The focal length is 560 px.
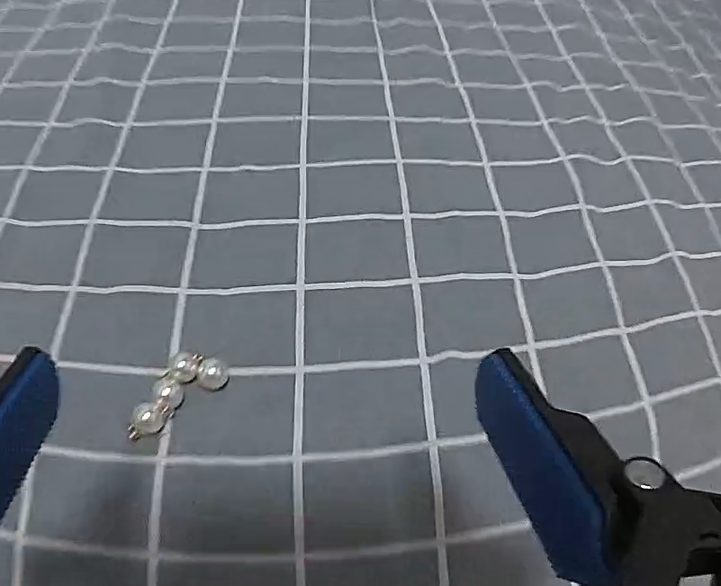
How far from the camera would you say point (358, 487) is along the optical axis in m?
0.19

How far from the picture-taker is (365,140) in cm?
28.9

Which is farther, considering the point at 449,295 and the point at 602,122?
the point at 602,122

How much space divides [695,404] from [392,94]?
0.782 feet

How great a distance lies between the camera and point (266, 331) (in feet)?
0.72

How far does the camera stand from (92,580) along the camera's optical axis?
15.7 cm

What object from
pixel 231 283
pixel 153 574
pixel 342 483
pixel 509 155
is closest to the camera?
pixel 153 574

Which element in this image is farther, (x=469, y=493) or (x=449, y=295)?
(x=449, y=295)

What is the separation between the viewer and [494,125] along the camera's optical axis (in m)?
0.31

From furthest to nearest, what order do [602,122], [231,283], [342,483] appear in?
[602,122]
[231,283]
[342,483]

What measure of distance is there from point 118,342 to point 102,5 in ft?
0.93

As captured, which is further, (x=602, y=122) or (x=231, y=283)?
(x=602, y=122)

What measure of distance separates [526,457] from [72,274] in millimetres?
204

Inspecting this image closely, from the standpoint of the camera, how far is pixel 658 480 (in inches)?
2.94

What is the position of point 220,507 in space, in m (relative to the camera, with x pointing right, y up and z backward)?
(-0.046, -0.077, -0.181)

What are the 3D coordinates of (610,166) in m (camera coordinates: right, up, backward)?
(0.150, 0.068, -0.299)

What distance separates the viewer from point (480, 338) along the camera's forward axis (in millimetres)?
228

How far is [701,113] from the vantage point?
1.142ft

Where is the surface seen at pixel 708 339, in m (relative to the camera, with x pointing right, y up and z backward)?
(0.173, -0.030, -0.236)

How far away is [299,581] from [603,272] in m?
0.19

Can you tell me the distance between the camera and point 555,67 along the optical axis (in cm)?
35.4

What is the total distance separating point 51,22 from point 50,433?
306 mm

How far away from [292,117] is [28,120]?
157mm
